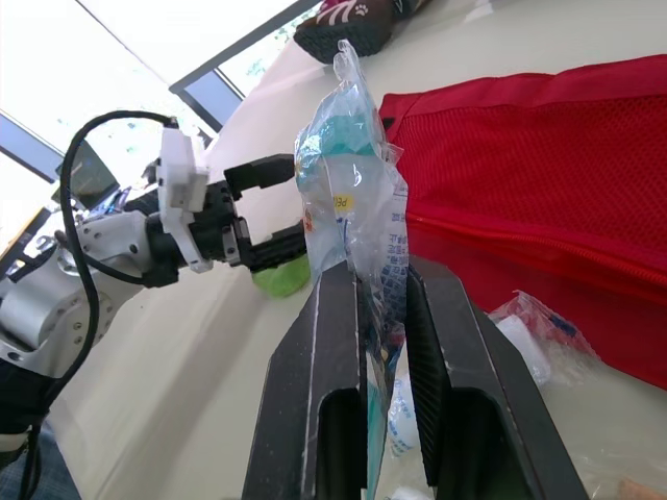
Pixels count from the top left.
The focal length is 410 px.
Q1. Give me the depth of the surface at (x=167, y=123).
A1. 10.4 inches

Q2. Between the surface at (x=211, y=330) and the surface at (x=614, y=288), which is further from where the shot was taken?
A2. the surface at (x=211, y=330)

Q3. What is the Euclidean distance between the surface at (x=366, y=280) and the surface at (x=67, y=458)?
A3. 18.9 inches

Q4. Please give distance of the surface at (x=134, y=210) from the surface at (x=211, y=330).
A4. 5.4 inches

Q5. Camera-to-surface at (x=366, y=280) range?
A5. 3.2 inches

